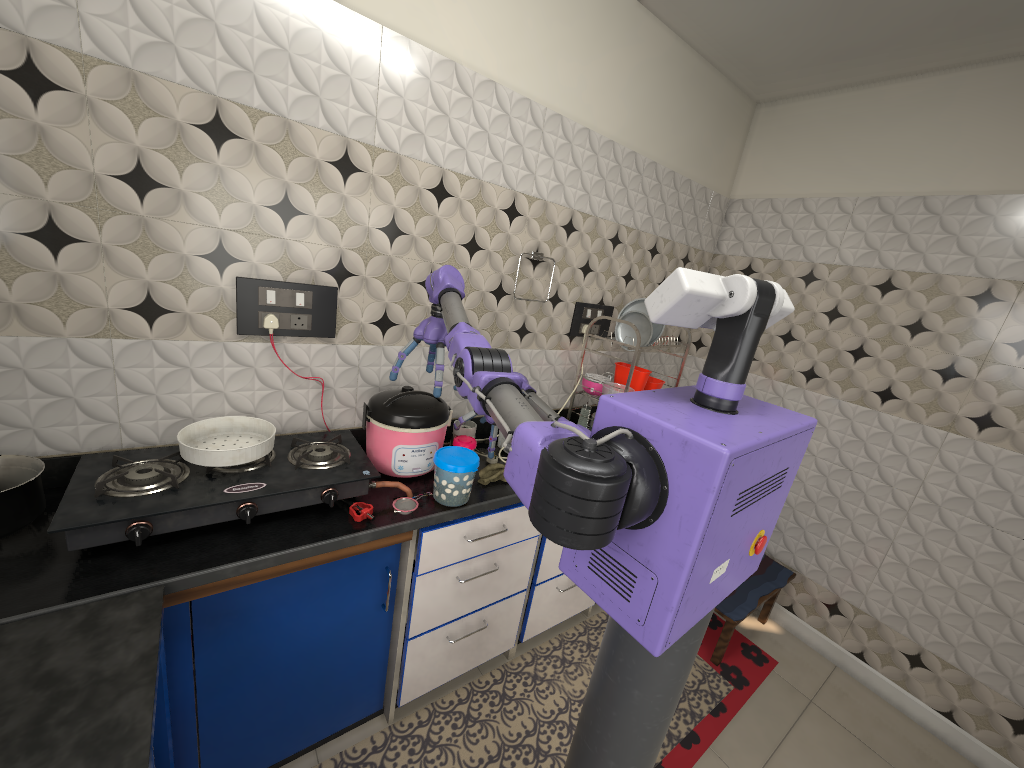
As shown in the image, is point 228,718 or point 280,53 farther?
point 228,718

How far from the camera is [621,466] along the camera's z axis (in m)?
0.468

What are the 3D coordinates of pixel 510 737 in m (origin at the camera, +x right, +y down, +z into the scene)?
(-0.005, 1.232, 1.429)

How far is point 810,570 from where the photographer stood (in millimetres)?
2056

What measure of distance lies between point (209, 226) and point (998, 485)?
2786mm

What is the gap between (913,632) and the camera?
1761mm

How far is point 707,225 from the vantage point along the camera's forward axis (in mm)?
2272

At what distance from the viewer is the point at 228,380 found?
1181 millimetres

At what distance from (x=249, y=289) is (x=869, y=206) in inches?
97.76

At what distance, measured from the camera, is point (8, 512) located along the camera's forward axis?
2.779ft

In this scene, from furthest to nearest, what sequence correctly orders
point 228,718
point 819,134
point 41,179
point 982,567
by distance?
point 819,134
point 982,567
point 228,718
point 41,179

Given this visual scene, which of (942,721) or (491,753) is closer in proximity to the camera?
(491,753)

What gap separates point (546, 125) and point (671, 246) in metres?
0.985

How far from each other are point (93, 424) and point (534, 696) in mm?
1681

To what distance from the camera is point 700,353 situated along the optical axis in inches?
97.43

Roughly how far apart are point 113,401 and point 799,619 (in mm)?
2944

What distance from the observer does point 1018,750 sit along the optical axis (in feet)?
5.055

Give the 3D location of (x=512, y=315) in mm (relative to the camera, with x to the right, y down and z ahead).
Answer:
(2, -283, 1695)

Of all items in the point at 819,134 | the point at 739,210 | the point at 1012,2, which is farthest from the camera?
the point at 739,210

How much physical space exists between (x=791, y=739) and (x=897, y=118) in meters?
2.590

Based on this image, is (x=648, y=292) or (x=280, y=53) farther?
(x=648, y=292)

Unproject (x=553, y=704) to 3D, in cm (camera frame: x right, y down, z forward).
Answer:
(15.8, 122.2, 156.3)

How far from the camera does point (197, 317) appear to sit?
3.585 feet
